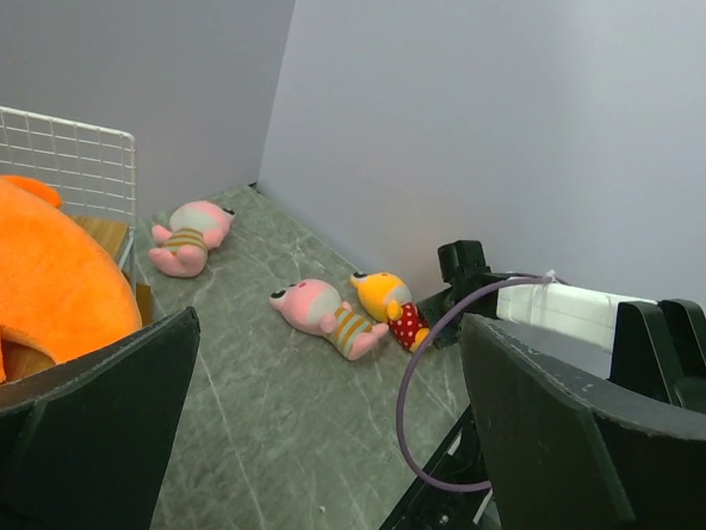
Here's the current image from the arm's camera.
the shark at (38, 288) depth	0.207m.
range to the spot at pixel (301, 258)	0.986m.
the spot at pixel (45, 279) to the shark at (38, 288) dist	0.005m.
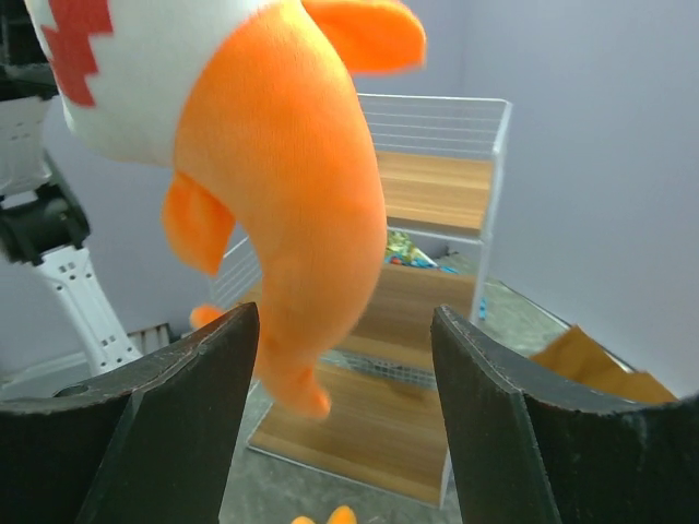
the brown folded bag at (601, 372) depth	0.683m.
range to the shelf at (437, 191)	0.424m.
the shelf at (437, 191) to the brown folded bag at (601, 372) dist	0.475m.
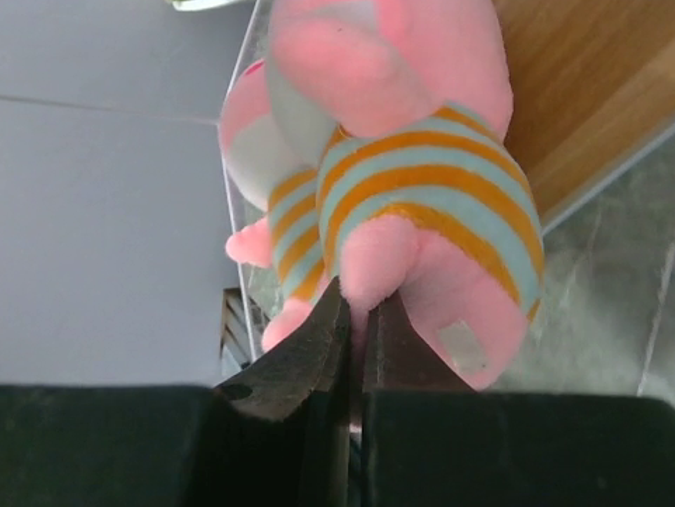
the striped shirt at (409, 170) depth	0.148m.
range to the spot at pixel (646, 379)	0.197m.
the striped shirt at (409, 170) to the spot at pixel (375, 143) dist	0.016m.
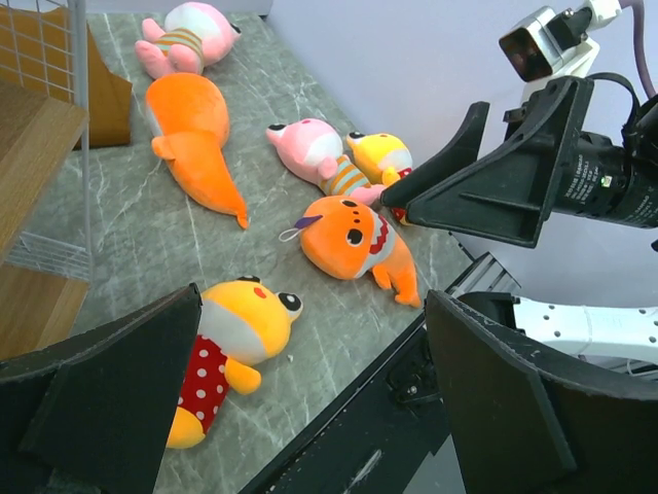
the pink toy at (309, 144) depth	0.598m.
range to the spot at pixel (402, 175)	0.684m.
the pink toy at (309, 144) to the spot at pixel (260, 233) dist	0.151m.
